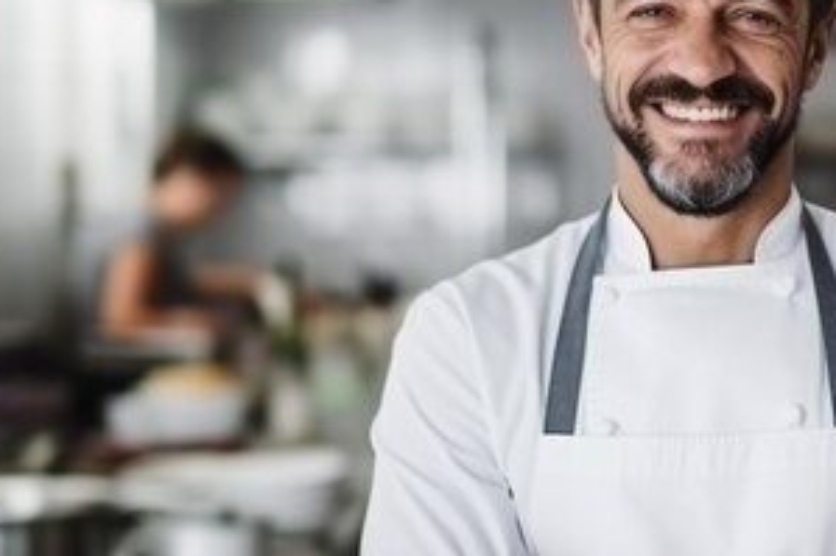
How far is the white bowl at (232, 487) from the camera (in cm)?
361.1
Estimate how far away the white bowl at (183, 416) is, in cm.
435.9
